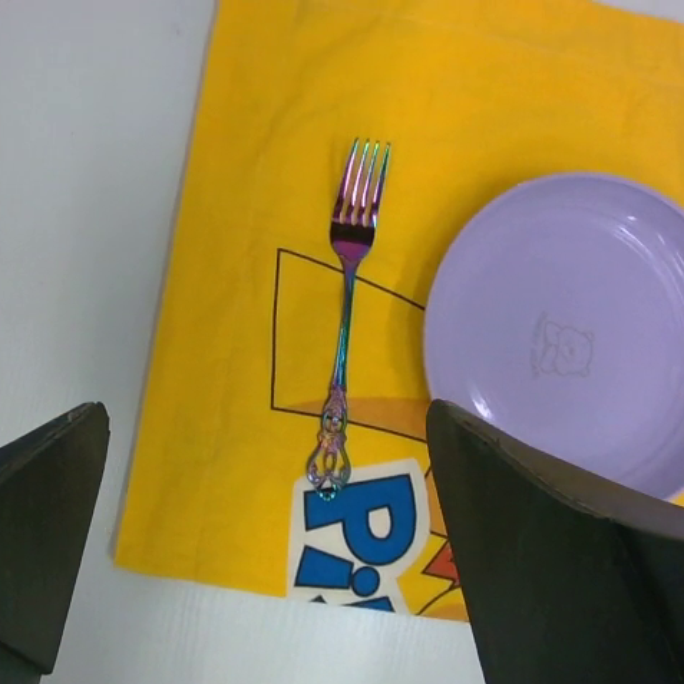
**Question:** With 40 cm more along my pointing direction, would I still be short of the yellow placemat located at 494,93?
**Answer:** No.

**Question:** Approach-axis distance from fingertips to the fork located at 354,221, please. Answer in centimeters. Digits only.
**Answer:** 18.5

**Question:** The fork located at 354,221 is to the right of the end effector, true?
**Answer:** Yes.

